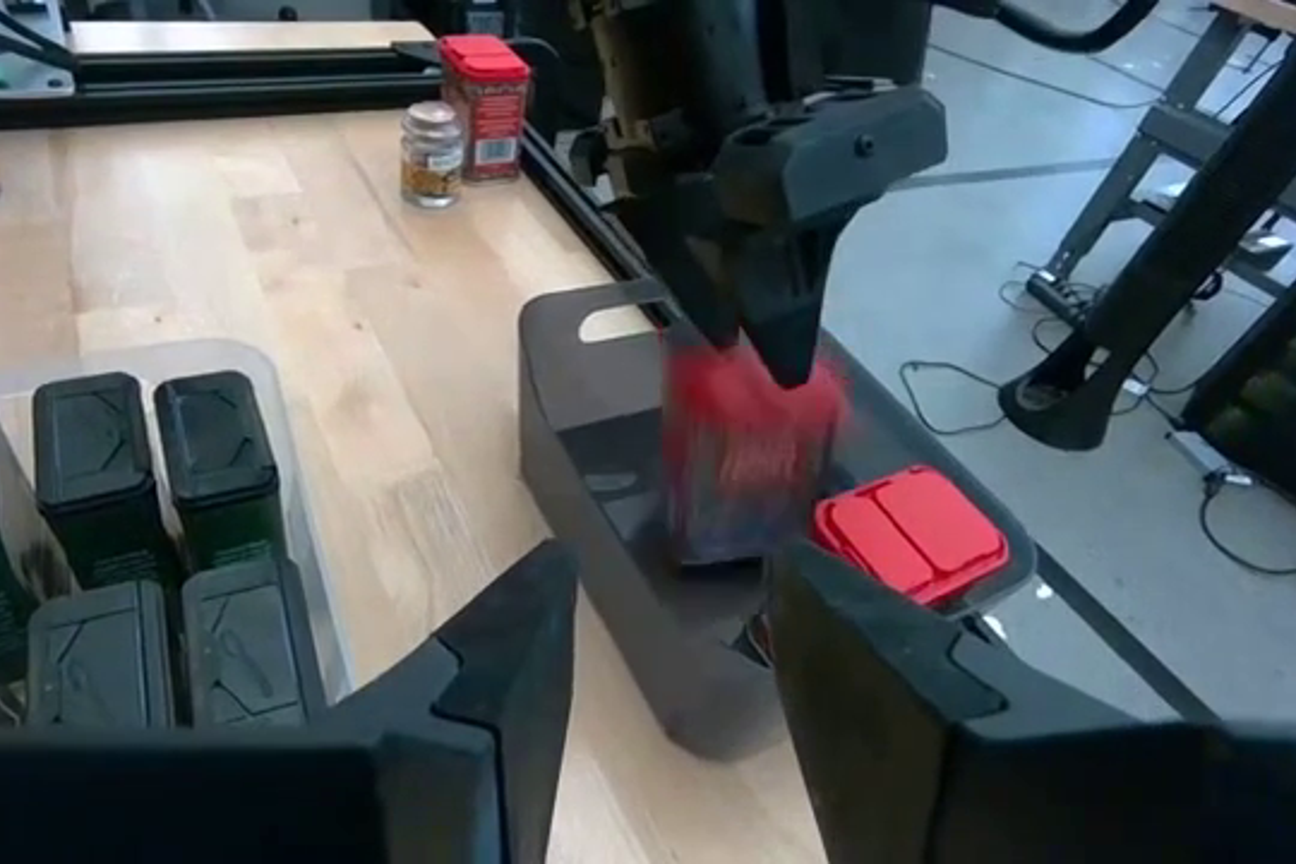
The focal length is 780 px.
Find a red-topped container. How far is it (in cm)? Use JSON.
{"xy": [903, 526], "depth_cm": 27.5}
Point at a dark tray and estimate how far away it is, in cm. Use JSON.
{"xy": [610, 433], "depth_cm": 40.1}
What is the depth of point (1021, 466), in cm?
181.6
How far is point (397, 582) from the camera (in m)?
0.322
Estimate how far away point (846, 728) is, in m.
0.076
